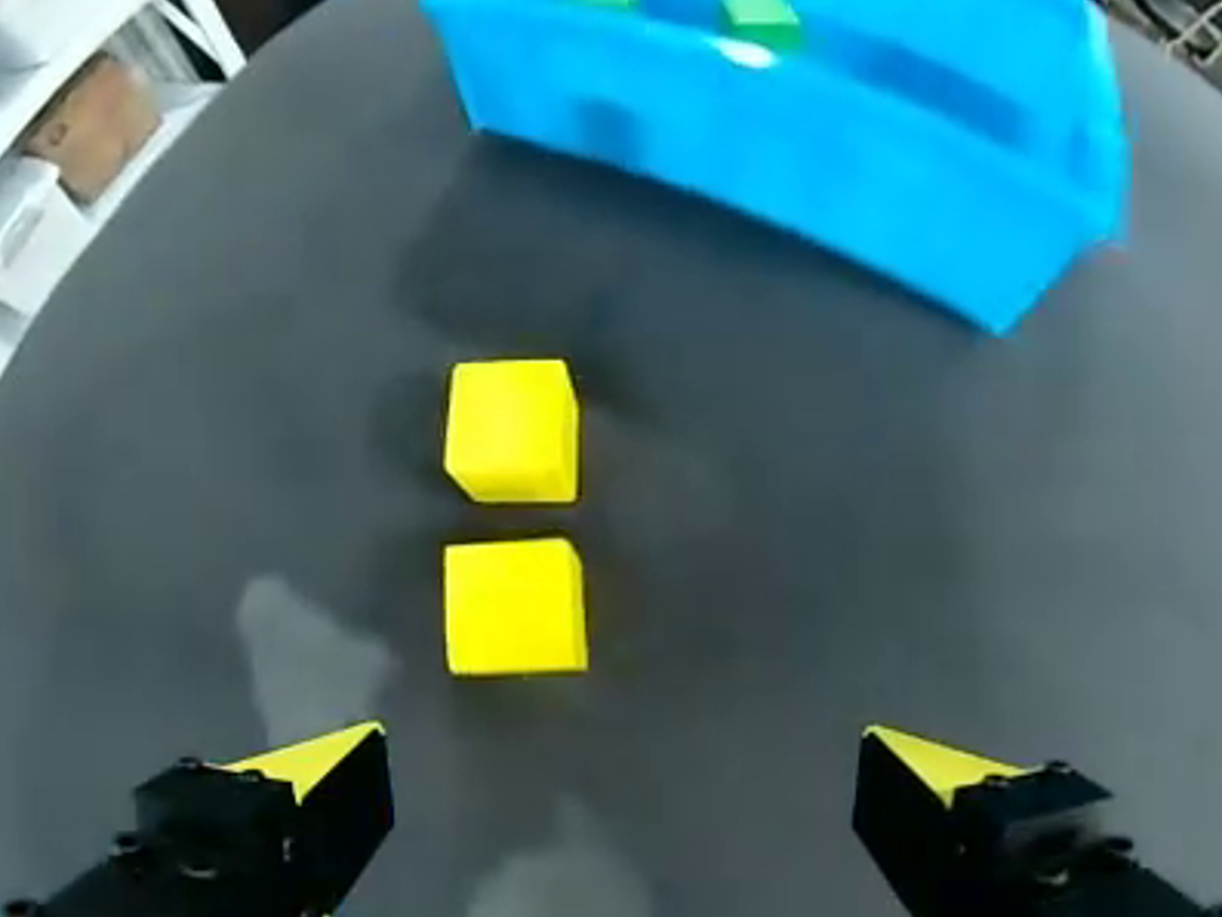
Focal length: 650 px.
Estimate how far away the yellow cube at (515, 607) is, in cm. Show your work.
Real size ≈ 3.3 cm
Opposite edges: (444, 611), (582, 604)
Size in pixels = √((582 - 444)² + (611 - 604)²) = 138 px
Distance = focal length · real size / size in pixels = 650 · 3.3 / 138 = 15.5 cm
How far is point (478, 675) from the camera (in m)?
0.17
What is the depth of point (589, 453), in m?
0.19
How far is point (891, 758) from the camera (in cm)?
9.9
